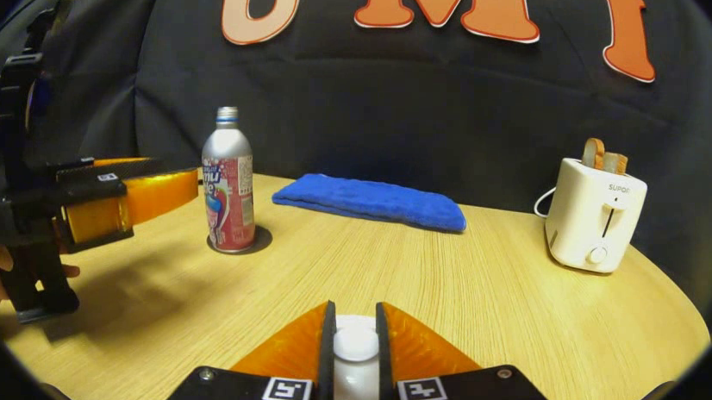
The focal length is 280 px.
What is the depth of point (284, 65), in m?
0.559
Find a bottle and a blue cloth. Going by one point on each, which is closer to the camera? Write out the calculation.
Bottle: pixel (225, 157), depth ≈ 28.4 cm
Blue cloth: pixel (352, 197), depth ≈ 50.5 cm
Compare the depths: 28.4 < 50.5
Closer: bottle
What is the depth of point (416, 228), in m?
0.454
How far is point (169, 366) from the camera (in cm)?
13.8
